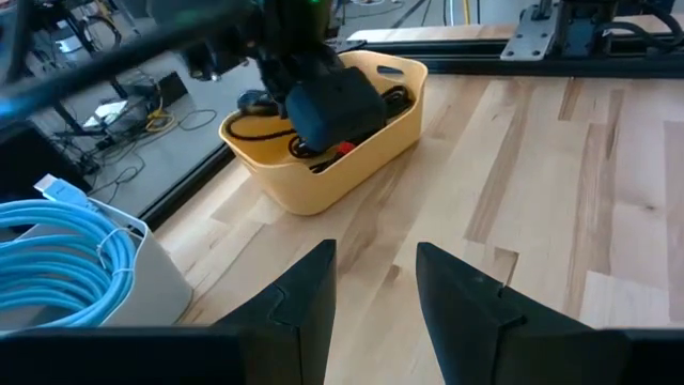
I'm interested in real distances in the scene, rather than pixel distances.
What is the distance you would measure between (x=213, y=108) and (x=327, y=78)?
9.207 feet

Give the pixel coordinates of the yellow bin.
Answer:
[342, 150]

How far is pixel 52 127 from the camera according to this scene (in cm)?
273.2

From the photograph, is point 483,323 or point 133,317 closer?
point 483,323

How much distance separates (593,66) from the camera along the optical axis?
39.6 centimetres

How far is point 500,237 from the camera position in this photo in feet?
0.90

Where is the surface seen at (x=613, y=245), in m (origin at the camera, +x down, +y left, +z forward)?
(0.035, -0.193, 0.246)

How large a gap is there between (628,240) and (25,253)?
47.8 cm

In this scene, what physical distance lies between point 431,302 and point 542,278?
19.3cm

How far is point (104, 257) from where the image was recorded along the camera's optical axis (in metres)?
0.30

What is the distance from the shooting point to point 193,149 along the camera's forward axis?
2.35 m

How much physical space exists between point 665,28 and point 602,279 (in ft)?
1.27

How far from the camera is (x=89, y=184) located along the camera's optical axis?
7.400 ft

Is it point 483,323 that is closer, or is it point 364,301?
point 483,323

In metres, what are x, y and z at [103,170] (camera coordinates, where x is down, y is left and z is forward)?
(-0.180, 1.698, 2.407)

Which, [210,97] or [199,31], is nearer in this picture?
[199,31]

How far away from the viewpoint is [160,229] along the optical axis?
391 mm

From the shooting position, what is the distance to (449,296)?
0.259ft
